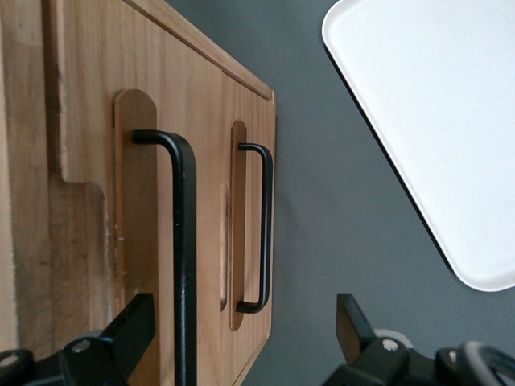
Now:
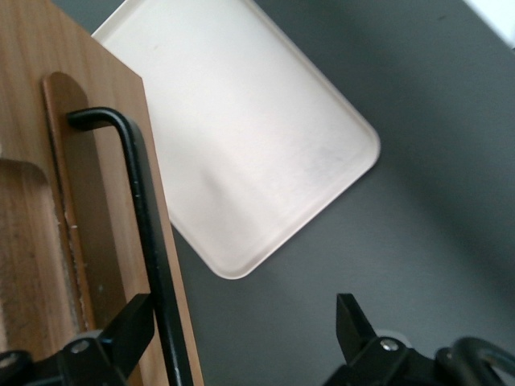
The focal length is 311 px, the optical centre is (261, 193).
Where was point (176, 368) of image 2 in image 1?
moved
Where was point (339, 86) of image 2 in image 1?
out of view
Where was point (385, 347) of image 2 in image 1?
on the gripper
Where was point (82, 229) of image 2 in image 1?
moved
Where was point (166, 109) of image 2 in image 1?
[445, 77]
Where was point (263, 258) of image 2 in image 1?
out of view
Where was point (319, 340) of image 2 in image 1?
out of view
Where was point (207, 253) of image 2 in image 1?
[449, 252]
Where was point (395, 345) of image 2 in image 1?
on the gripper
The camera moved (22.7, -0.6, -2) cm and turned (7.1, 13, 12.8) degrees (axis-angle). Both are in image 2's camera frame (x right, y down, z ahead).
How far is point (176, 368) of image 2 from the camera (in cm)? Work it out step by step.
Same point in image 1: it moved, so can't triangulate
Depth ~ 13.7 cm
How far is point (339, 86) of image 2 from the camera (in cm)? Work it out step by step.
Same point in image 1: out of view, so can't triangulate
Depth ~ 40.2 cm
